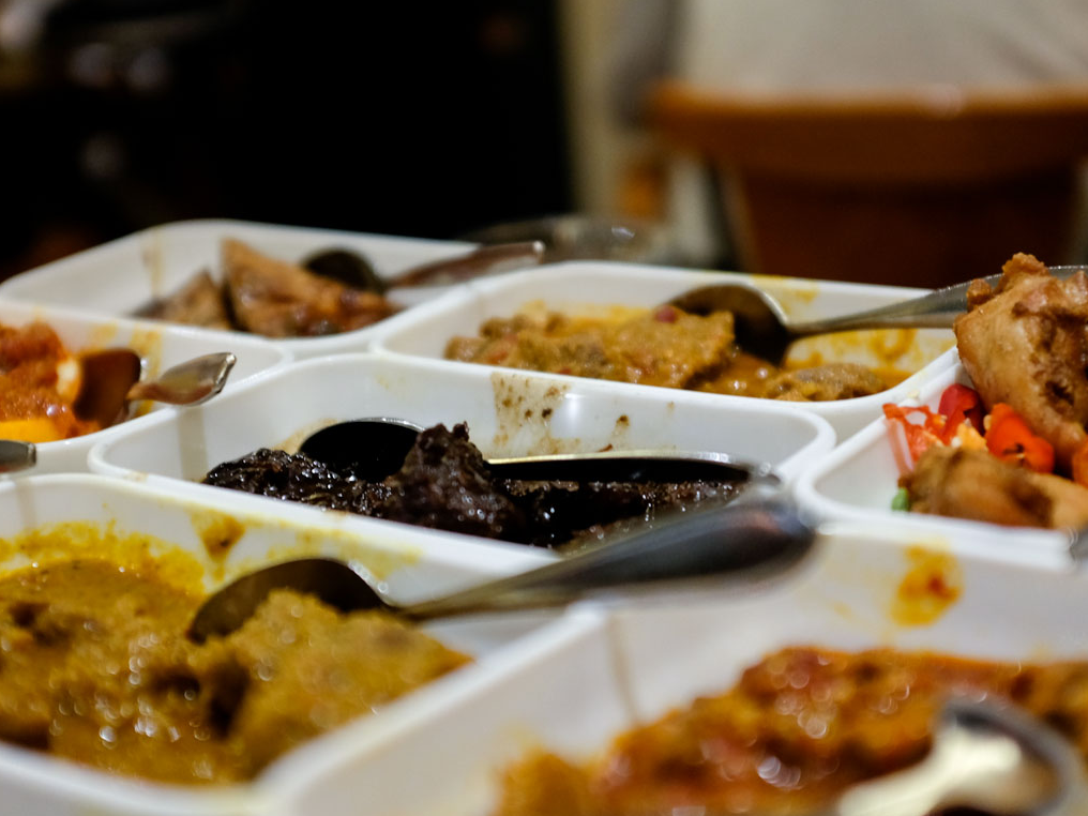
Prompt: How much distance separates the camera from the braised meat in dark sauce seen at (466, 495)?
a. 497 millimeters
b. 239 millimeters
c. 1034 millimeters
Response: a. 497 millimeters

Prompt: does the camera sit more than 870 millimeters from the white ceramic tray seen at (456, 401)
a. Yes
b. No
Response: b. No

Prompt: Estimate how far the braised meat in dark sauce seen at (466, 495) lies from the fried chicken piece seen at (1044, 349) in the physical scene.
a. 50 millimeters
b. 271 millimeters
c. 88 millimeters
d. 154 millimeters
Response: d. 154 millimeters

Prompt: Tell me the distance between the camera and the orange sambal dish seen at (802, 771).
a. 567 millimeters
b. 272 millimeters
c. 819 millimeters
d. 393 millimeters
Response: d. 393 millimeters

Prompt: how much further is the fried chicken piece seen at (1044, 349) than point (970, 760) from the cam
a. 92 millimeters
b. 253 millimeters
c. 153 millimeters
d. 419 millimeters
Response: c. 153 millimeters

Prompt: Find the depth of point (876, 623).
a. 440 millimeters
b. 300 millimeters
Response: a. 440 millimeters

